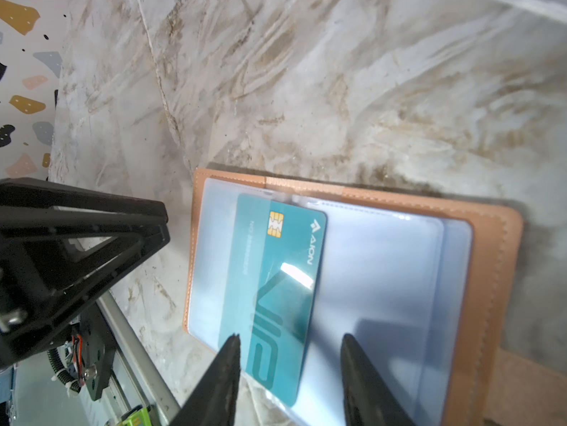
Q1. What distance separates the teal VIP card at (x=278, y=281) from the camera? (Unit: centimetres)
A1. 11.6 centimetres.

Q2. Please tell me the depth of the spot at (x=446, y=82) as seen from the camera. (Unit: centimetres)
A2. 8.4 centimetres.

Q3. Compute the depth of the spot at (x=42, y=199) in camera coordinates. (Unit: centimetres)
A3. 14.0 centimetres.

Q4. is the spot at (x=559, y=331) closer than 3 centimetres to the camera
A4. Nope.

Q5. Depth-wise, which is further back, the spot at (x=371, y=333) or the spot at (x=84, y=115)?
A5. The spot at (x=84, y=115).

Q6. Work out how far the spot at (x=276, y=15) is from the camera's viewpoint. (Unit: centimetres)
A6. 13.1 centimetres.

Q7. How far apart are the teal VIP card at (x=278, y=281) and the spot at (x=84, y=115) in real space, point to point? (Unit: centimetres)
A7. 35.3 centimetres.

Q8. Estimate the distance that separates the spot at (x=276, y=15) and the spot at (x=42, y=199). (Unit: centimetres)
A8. 16.2 centimetres.

